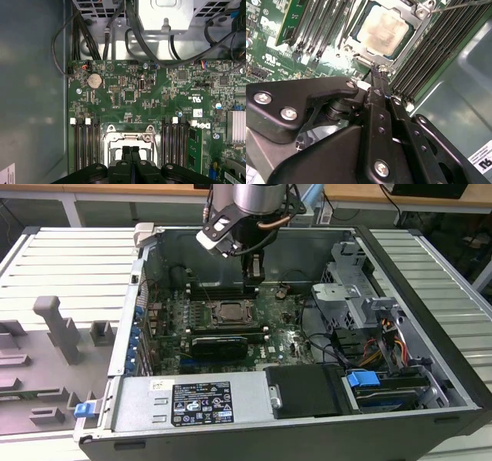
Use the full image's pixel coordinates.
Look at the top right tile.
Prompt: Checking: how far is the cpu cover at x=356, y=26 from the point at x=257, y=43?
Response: The actual distance between the cpu cover at x=356, y=26 and the point at x=257, y=43 is close to 10.8 cm.

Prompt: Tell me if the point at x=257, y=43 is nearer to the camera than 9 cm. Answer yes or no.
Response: no

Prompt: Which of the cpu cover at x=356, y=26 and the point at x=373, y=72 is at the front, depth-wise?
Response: In the comparison between the cpu cover at x=356, y=26 and the point at x=373, y=72, the closer to the camera is the point at x=373, y=72.

